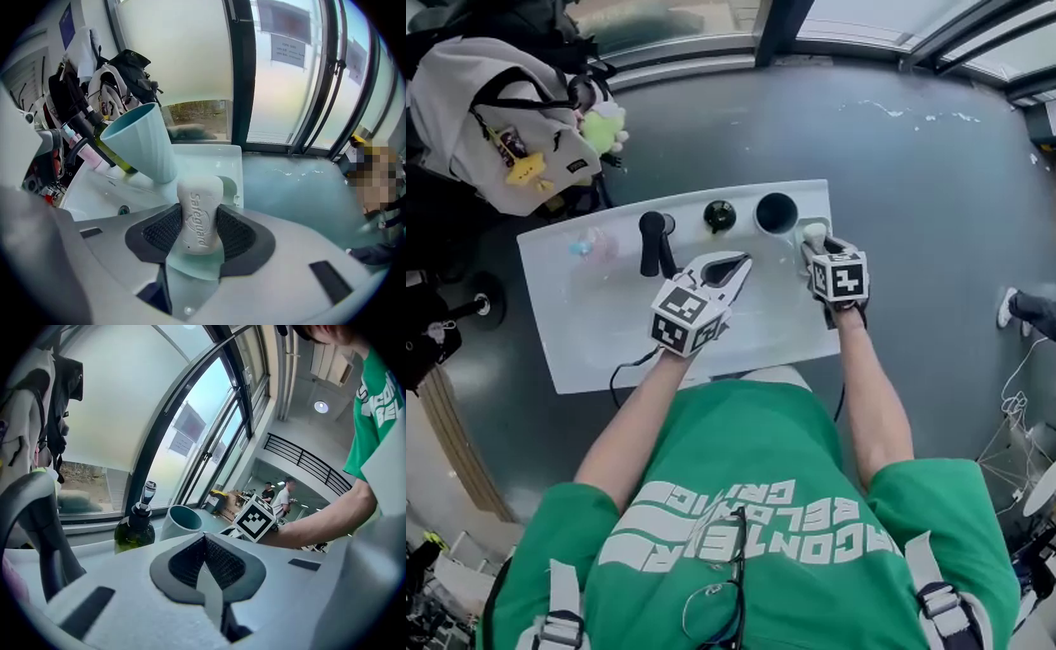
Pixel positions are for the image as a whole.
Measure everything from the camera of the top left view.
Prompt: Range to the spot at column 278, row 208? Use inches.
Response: 27.7 inches

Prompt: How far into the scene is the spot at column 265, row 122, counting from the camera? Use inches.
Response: 33.5 inches

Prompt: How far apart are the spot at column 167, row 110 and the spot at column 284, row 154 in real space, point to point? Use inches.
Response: 62.1 inches

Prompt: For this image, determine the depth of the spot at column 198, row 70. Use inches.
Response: 24.3 inches

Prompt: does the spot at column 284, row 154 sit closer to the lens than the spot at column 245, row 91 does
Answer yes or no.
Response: no

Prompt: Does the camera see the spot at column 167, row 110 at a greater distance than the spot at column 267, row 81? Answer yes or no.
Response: yes

